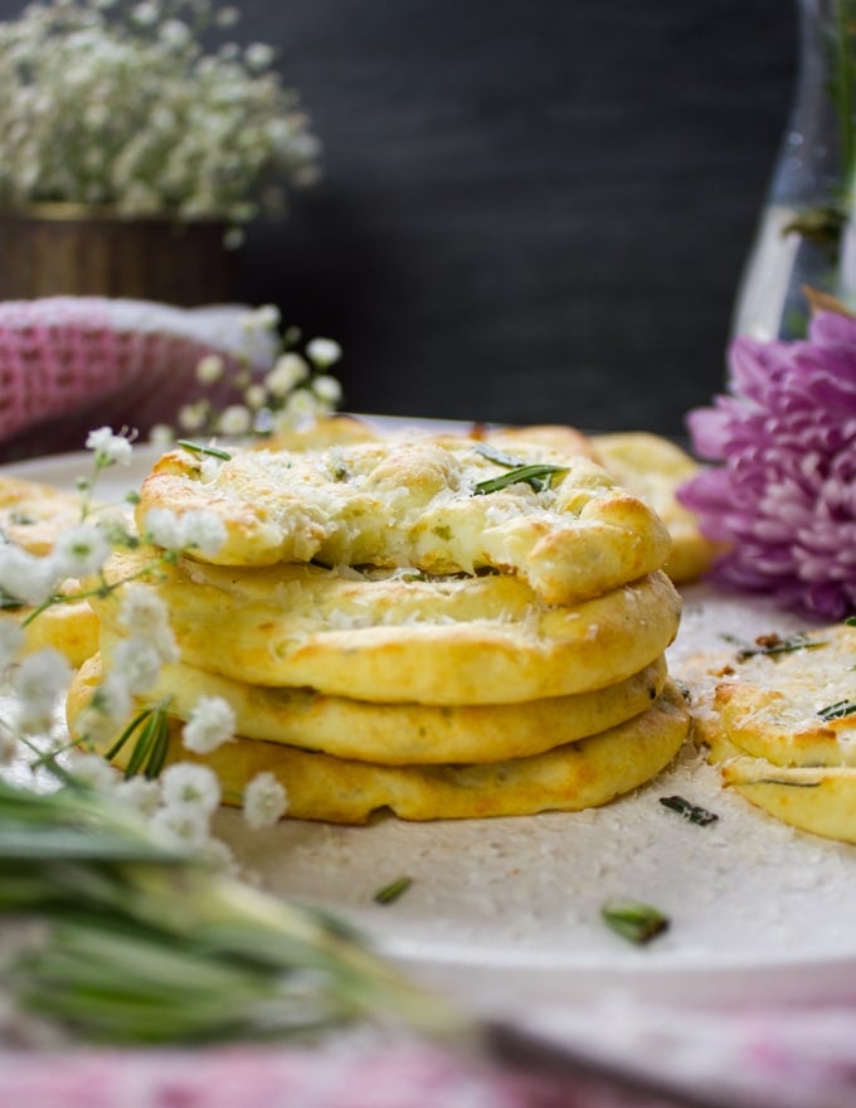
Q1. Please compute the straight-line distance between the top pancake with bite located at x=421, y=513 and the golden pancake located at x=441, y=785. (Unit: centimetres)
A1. 4.7

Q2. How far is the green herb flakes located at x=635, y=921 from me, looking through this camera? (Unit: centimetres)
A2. 29.9

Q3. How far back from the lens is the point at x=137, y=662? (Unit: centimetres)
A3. 30.1

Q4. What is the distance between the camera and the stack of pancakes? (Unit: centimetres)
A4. 32.5

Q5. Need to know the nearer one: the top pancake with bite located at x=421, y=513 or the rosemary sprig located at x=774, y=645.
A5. top pancake with bite

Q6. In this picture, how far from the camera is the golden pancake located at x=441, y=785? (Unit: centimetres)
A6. 33.1

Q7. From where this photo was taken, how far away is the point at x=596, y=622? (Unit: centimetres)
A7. 32.7

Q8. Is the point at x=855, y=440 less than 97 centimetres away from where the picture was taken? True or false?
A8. true

